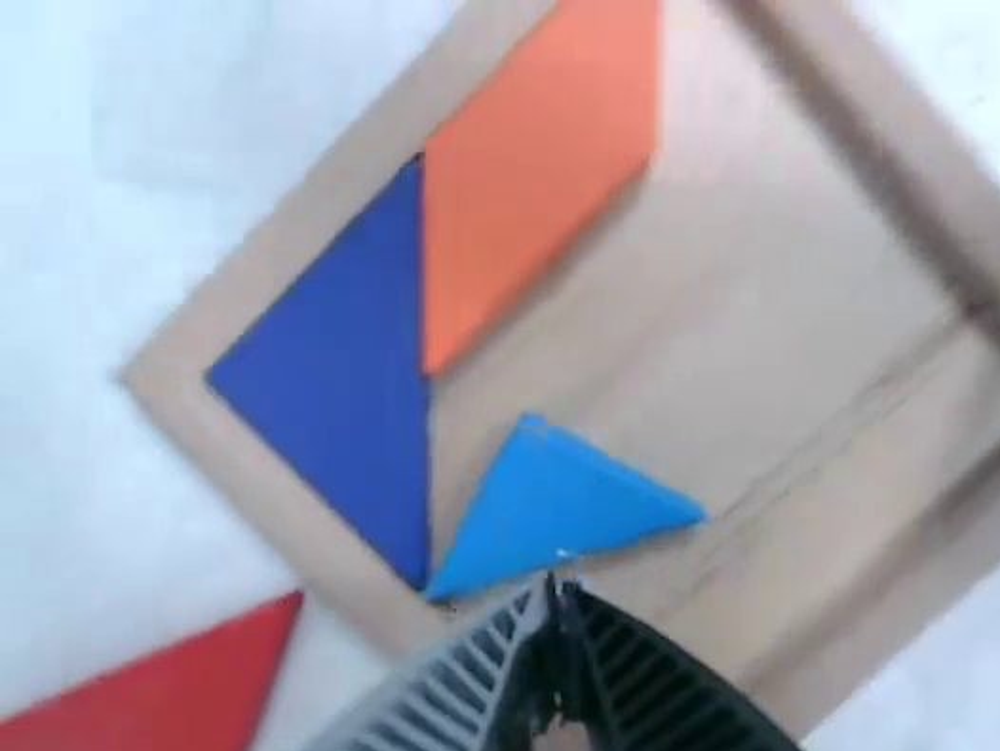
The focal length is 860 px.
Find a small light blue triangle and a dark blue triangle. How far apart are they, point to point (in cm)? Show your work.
Small light blue triangle: pixel (561, 499), depth ≈ 14.1 cm
Dark blue triangle: pixel (341, 381), depth ≈ 13.7 cm
Difference across the image ≈ 4.0 cm
Depth difference = 14.1 - 13.7 = 0.4 cm
Total distance = √(difference across the image² + depth difference²) = √(4.0² + 0.4²) = 4.0 cm
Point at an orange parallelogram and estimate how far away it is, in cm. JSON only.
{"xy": [531, 151], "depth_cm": 13.0}
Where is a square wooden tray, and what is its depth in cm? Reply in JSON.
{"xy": [892, 162], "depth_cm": 13.7}
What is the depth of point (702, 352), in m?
0.14
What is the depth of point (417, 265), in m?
0.13
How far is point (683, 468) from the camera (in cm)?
14.5
